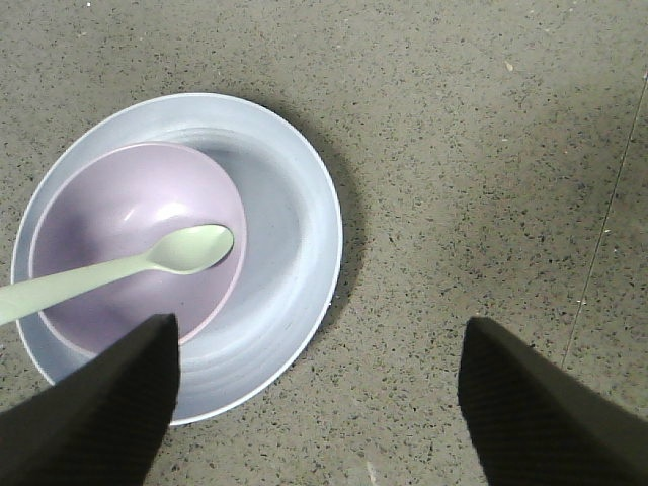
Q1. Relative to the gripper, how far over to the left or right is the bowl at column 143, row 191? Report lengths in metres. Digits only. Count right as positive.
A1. -0.124

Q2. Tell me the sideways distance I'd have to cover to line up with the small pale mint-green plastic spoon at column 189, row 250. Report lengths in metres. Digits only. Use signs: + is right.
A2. -0.088

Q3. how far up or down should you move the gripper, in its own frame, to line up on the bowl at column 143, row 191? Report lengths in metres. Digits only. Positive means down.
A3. 0.034

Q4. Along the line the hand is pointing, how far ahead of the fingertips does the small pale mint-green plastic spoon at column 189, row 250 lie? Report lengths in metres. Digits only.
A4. 0.202

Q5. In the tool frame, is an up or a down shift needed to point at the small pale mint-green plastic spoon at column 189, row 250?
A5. down

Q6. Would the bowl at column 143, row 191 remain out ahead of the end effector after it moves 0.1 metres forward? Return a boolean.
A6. True

